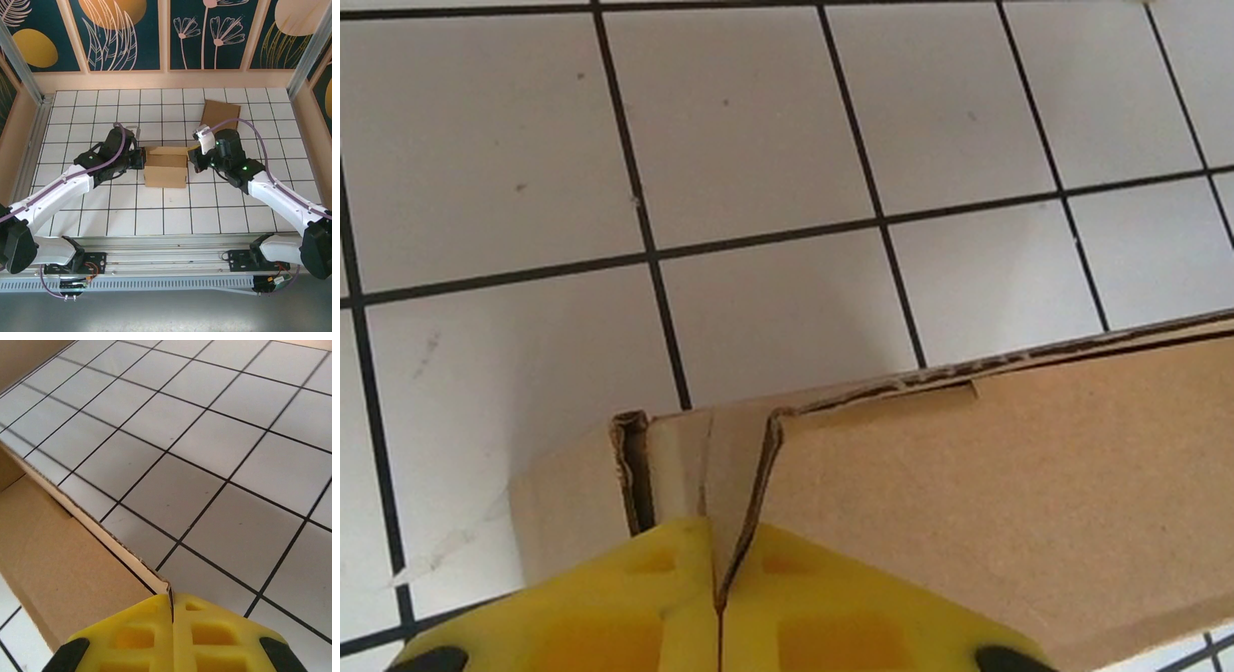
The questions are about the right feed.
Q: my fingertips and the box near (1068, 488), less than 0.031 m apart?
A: No.
